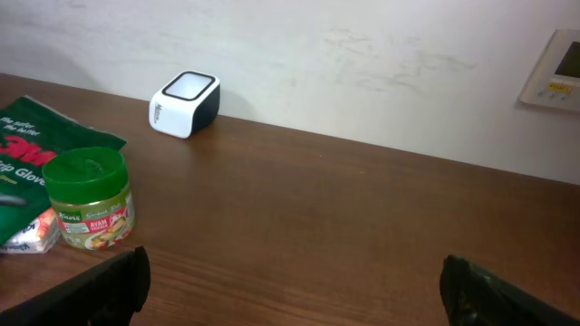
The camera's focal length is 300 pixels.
Q1. How far is the jar displaced sideways from the gripper fingers? Tell me briefly.
A1. 183 mm to the left or so.

